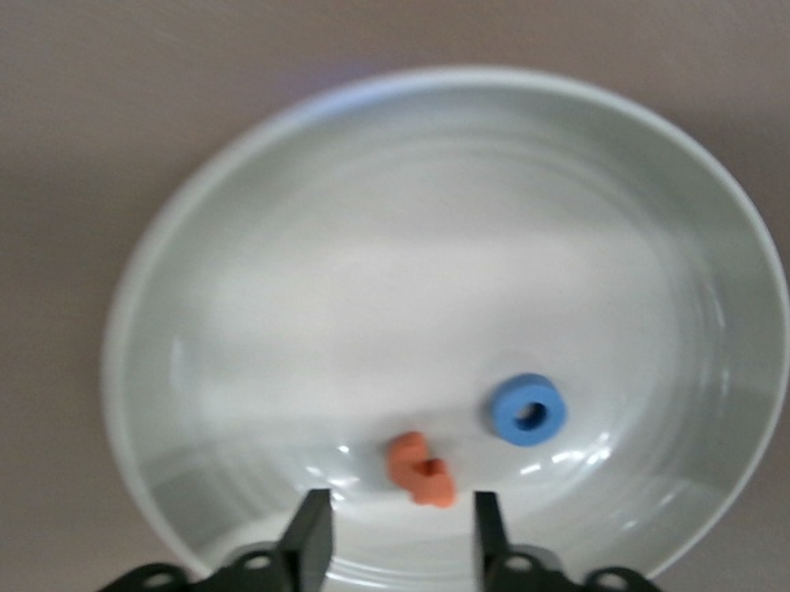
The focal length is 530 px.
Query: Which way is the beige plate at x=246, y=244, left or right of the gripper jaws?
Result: Left
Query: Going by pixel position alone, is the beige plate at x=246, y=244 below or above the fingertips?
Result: Above
